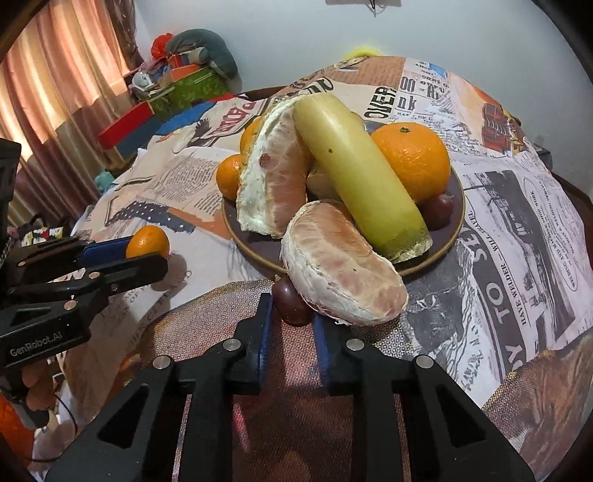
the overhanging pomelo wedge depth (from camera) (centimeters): 9
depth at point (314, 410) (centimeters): 9
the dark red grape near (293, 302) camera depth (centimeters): 11
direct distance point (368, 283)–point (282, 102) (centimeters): 13
